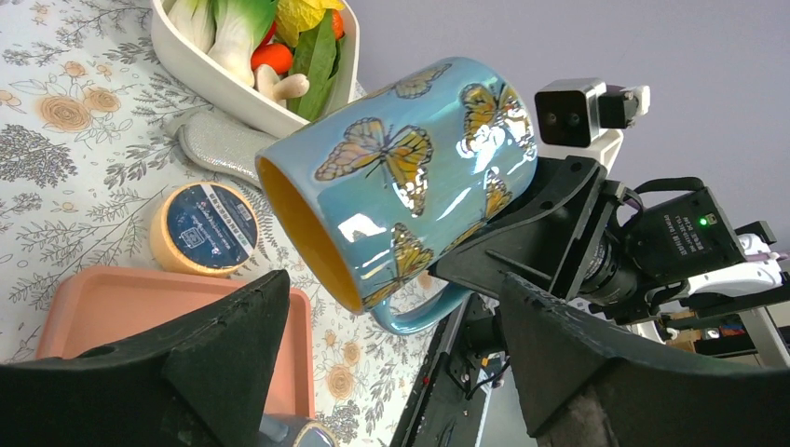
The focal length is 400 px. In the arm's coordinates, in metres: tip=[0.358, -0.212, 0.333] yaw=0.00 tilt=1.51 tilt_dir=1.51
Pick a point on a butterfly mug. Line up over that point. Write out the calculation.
Butterfly mug: at (393, 176)
Going straight down, the gripper lands at: (375, 285)
Offset right in the picture ≈ -0.012 m (measured parallel to the ground, though from here the point appears right of the landing spot)
Offset up in the picture ≈ 0.034 m
Picture right, in the arm's axes = (cos(yaw), sin(yaw)) = (cos(0.00), sin(0.00)) = (1.000, 0.000)
Picture up, in the arm's axes = (-sin(yaw), cos(yaw)) = (0.000, 1.000)
Move = offset right × picture right + offset up × picture up = -0.012 × (1.000, 0.000) + 0.034 × (0.000, 1.000) = (-0.012, 0.034) m
New position = tip + move = (0.358, -0.212) + (-0.012, 0.034) = (0.346, -0.178) m
Distance to move = √((-0.012)² + 0.034²) = 0.036 m
Lined up before the move (within 0.02 m)? 0.036 ≥ 0.02, so no
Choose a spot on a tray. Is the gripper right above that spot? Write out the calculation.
Tray: at (114, 302)
Going straight down, the gripper lands at: (375, 285)
Offset right in the picture ≈ -0.044 m
Offset up in the picture ≈ 0.073 m (measured parallel to the ground, though from here the point appears below the landing spot)
Picture right, in the arm's axes = (cos(yaw), sin(yaw)) = (cos(0.00), sin(0.00)) = (1.000, 0.000)
Picture up, in the arm's axes = (-sin(yaw), cos(yaw)) = (0.000, 1.000)
Move = offset right × picture right + offset up × picture up = -0.044 × (1.000, 0.000) + 0.073 × (0.000, 1.000) = (-0.044, 0.073) m
New position = tip + move = (0.358, -0.212) + (-0.044, 0.073) = (0.314, -0.139) m
Distance to move = √((-0.044)² + 0.073²) = 0.085 m
Lined up (within 0.02 m)? 0.085 ≥ 0.02, so no
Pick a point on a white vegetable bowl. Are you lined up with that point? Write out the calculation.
White vegetable bowl: at (190, 65)
Going straight down, the gripper lands at: (375, 285)
Offset right in the picture ≈ -0.074 m
Offset up in the picture ≈ 0.343 m
Picture right, in the arm's axes = (cos(yaw), sin(yaw)) = (cos(0.00), sin(0.00)) = (1.000, 0.000)
Picture up, in the arm's axes = (-sin(yaw), cos(yaw)) = (0.000, 1.000)
Move = offset right × picture right + offset up × picture up = -0.074 × (1.000, 0.000) + 0.343 × (0.000, 1.000) = (-0.074, 0.343) m
New position = tip + move = (0.358, -0.212) + (-0.074, 0.343) = (0.284, 0.131) m
Distance to move = √((-0.074)² + 0.343²) = 0.351 m
Lined up (within 0.02 m)? 0.351 ≥ 0.02, so no
